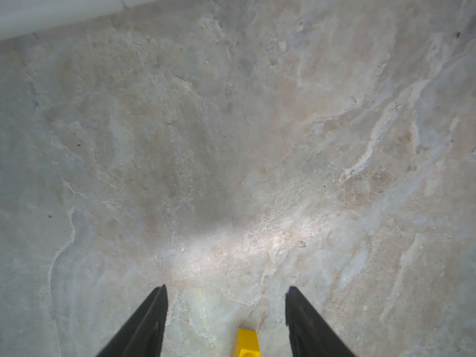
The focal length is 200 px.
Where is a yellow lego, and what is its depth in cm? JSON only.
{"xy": [246, 343], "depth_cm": 15.8}
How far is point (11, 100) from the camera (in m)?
0.140
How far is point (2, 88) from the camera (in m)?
0.138
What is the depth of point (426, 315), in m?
0.175
